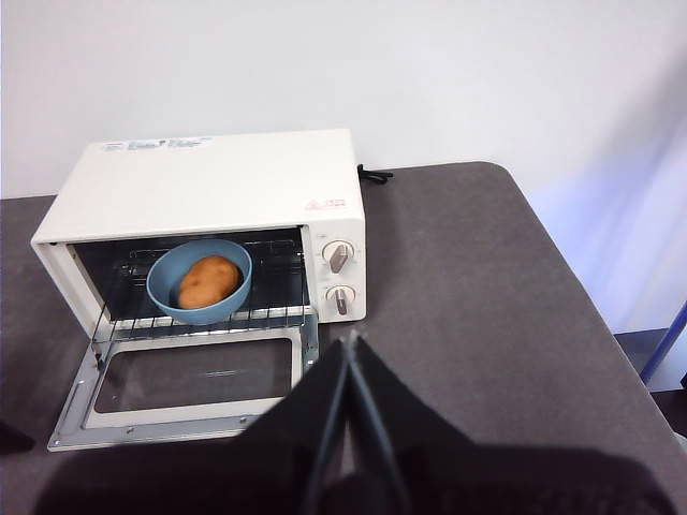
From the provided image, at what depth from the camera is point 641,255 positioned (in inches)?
50.56

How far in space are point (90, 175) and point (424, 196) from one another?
21.77 inches

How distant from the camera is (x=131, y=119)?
2.791 ft

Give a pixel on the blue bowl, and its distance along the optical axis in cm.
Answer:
(163, 277), 57.4 cm

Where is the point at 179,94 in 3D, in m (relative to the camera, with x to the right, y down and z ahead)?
(-0.294, -0.275, 0.830)

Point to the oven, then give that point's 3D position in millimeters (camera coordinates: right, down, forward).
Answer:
(205, 188), at (-175, -81, 580)

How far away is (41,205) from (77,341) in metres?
0.370

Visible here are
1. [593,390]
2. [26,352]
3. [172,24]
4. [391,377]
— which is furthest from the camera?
[172,24]

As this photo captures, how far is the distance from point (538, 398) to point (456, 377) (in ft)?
0.325

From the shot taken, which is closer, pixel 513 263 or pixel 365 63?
pixel 513 263

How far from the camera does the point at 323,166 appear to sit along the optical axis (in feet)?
2.002

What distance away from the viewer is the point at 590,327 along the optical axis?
67.5cm

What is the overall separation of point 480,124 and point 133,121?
2.098 feet

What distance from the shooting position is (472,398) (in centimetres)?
59.4

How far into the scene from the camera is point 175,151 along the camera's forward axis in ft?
2.109

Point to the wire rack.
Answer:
(269, 313)

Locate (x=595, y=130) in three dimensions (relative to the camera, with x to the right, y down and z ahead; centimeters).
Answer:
(49.3, -25.5, 98.7)

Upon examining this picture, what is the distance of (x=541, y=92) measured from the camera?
0.912 m

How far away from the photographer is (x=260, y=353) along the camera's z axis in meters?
0.647

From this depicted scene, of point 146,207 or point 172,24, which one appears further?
point 172,24
